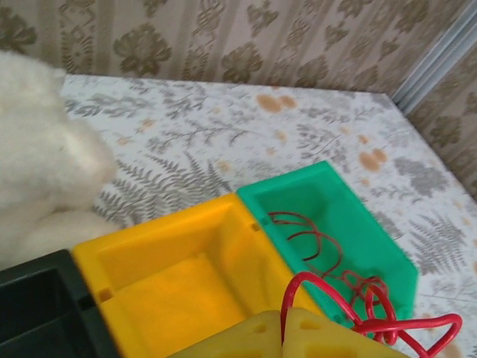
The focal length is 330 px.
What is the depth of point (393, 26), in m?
0.562
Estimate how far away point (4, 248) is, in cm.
19.2
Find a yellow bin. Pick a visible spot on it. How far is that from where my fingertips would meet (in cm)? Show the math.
Where the fingertips would meet: pixel (282, 327), depth ~ 9.4 cm
Yellow bin: pixel (173, 279), depth ~ 27.7 cm
Ahead = object depth - fingertip depth = 27.7 - 9.4 = 18.3 cm
Right of the fingertips ~ -8.7 cm
Down from the fingertips ~ 2.8 cm
Total distance = sqrt(ahead**2 + right**2 + down**2) = sqrt(18.3**2 + (-8.7)**2 + 2.8**2) = 20.5 cm
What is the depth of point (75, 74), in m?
0.368
